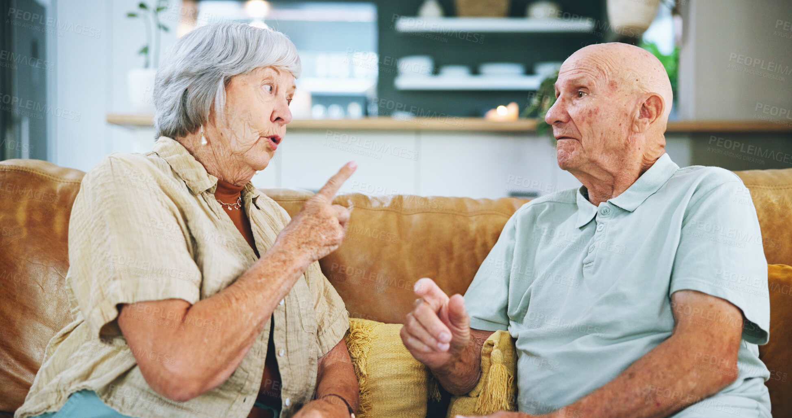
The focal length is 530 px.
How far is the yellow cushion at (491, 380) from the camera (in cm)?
117.5
